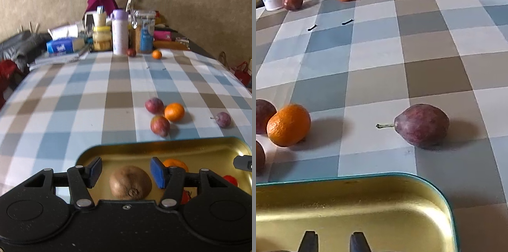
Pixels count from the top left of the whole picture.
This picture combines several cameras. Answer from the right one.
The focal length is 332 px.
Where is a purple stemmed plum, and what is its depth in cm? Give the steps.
Pixel: (421, 126)
Endpoints: (406, 141), (424, 104)
Apparent span = √((424 − 406)² + (141 − 104)²) = 41 px
True span ≈ 3.2 cm
Depth = focal length × true span ÷ apparent span = 332 × 3.2 ÷ 41 = 25.9 cm
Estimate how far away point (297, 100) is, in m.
0.353
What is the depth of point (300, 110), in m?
0.289
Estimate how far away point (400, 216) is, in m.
0.221
